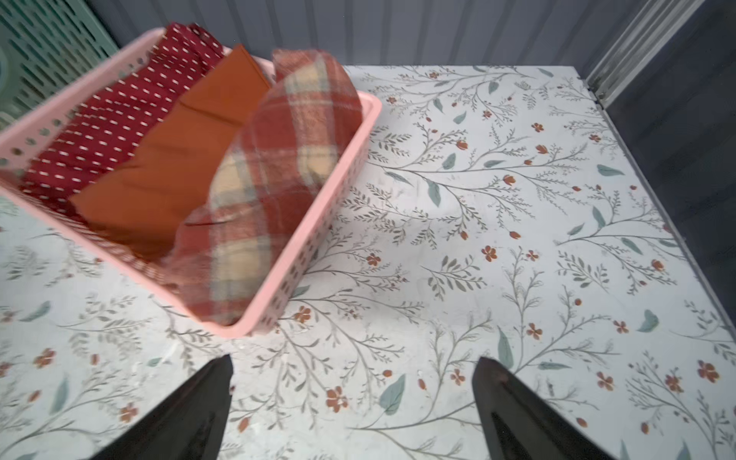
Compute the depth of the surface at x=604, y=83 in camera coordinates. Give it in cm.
41.9 centimeters
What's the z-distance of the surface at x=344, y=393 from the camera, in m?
0.236 meters
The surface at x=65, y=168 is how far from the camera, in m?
0.284 meters
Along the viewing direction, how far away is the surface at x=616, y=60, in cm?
39.7 centimeters
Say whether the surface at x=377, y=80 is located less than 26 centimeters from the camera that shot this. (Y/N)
N
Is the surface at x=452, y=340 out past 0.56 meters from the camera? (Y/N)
N
